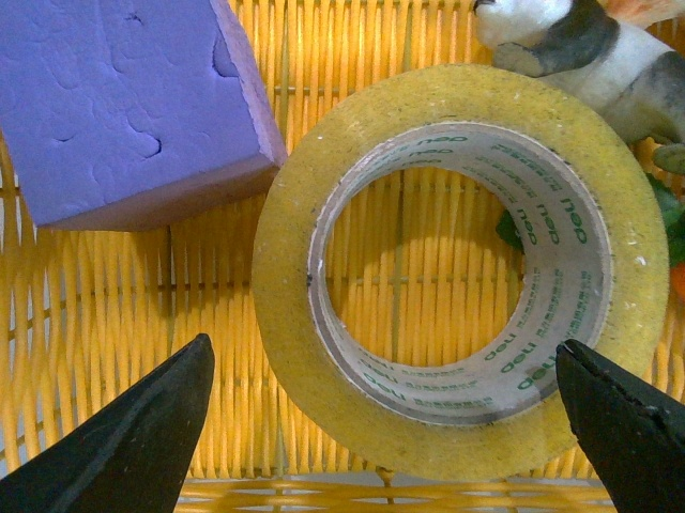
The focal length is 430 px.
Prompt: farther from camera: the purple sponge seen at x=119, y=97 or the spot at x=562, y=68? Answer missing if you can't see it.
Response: The spot at x=562, y=68

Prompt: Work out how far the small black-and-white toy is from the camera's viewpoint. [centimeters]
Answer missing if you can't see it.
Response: 12.6 centimetres

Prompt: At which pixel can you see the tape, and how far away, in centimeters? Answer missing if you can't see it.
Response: x=279, y=278, 11.0 centimetres

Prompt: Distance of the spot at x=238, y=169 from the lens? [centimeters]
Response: 10.6 centimetres

